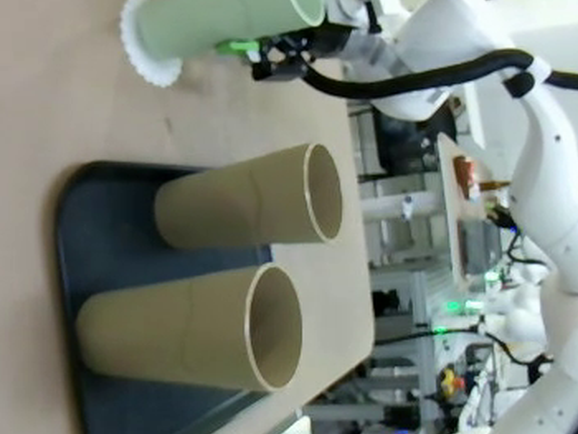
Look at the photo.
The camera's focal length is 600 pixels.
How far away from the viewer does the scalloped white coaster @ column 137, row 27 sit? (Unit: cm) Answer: 55.0 cm from the camera.
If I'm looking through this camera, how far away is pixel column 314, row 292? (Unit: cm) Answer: I'd say 86.4 cm.
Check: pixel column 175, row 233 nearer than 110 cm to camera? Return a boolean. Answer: True
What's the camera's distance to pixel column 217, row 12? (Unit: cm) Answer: Somewhere near 51.0 cm.
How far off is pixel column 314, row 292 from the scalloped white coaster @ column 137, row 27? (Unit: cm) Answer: It's about 46.6 cm.
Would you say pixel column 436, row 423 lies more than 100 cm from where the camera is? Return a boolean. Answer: True
